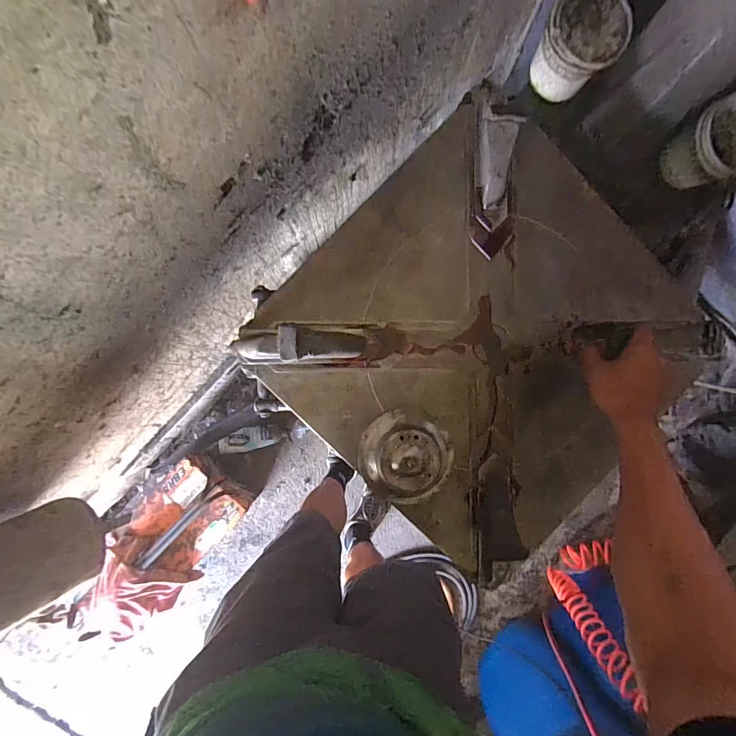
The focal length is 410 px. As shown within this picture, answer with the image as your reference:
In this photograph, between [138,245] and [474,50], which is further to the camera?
[474,50]

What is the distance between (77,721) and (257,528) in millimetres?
848

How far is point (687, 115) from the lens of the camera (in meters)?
0.746

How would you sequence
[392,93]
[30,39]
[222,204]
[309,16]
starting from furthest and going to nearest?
[392,93] → [222,204] → [309,16] → [30,39]

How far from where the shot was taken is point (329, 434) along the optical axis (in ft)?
2.039

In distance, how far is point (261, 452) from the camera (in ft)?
4.287

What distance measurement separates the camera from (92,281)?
18.24 inches

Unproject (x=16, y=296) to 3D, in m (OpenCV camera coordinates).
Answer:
(-0.313, -0.061, 0.399)

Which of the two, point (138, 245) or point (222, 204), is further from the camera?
point (222, 204)

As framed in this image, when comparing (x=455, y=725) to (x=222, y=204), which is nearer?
(x=455, y=725)

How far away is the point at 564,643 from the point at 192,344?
1411 mm

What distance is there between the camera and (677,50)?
0.638 metres

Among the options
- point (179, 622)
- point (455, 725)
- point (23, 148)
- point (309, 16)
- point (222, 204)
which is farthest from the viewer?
point (179, 622)

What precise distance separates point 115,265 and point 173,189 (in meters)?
0.104

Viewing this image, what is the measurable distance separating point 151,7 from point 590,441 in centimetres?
69.7

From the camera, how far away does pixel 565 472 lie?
62.1cm

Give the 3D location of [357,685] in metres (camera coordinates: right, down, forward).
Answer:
(-0.010, 0.339, 0.411)

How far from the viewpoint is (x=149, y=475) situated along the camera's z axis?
1.292m

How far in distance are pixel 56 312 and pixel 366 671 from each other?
50.4 cm

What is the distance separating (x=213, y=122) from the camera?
44.2 cm

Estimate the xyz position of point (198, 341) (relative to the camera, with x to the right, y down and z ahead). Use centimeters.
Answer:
(-32.8, -4.6, 84.1)

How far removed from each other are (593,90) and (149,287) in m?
0.821

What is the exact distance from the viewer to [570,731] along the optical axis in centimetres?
92.4
